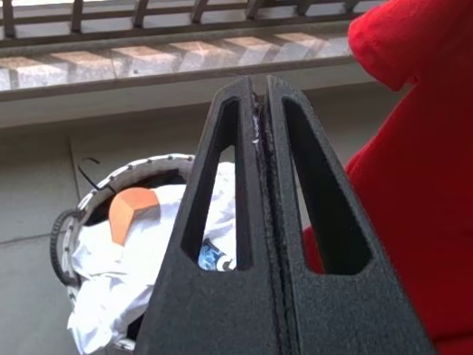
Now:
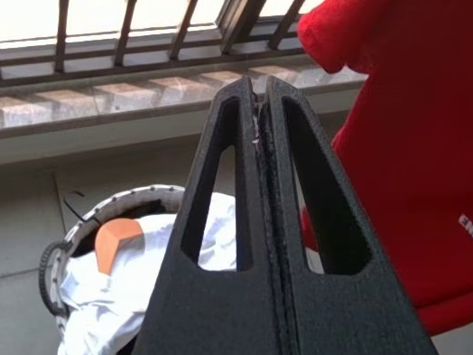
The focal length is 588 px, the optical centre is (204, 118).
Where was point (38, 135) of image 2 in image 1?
[53, 97]
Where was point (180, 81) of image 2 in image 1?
[202, 46]
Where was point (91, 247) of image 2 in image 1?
[105, 217]
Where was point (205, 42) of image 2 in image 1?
[229, 5]
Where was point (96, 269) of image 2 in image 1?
[109, 239]
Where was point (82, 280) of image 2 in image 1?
[95, 250]
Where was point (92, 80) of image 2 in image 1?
[110, 42]
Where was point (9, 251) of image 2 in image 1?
[21, 215]
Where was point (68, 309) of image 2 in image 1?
[79, 279]
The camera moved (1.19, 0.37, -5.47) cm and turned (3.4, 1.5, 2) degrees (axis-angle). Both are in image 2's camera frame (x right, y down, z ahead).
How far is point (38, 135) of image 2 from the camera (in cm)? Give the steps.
In image 1: (53, 97)
Lens distortion: small
With the camera's turn undone = (53, 97) rotated by (-3.4, -1.5, -2) degrees = (36, 137)
Parallax in x = 36 - 38 = -2 px, too small to triangulate
Estimated depth: about 119.5 cm
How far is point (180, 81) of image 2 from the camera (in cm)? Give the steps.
In image 1: (202, 46)
Lens distortion: small
With the camera's turn undone = (202, 46) rotated by (-3.4, -1.5, -2) degrees = (185, 82)
Parallax in x = 185 - 180 = 5 px, too small to triangulate
Estimated depth: about 130.0 cm
